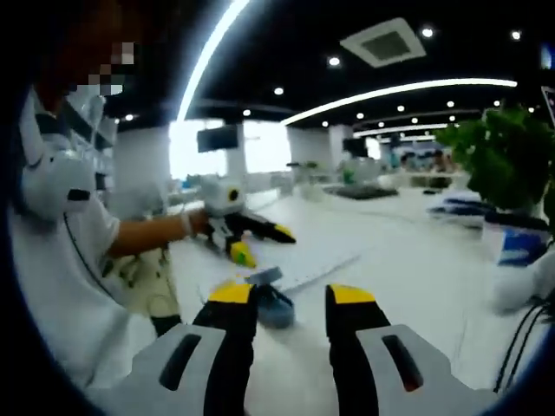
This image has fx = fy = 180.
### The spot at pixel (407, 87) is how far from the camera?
Approximately 2.684 m.

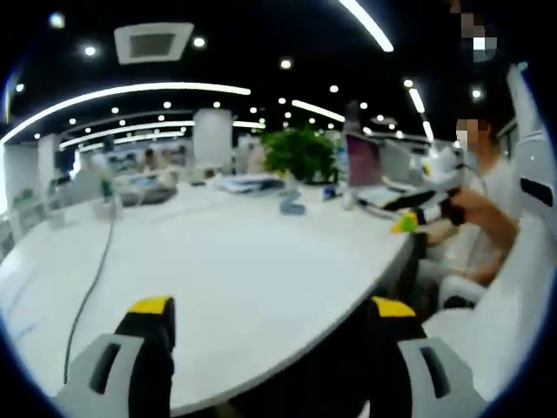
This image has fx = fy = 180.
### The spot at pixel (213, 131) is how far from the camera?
Approximately 4.806 m.

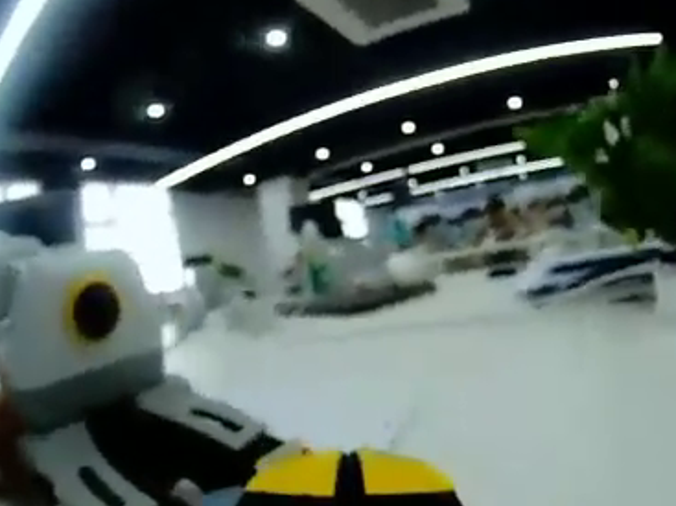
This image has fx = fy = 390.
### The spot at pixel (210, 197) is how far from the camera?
Approximately 5.710 m.

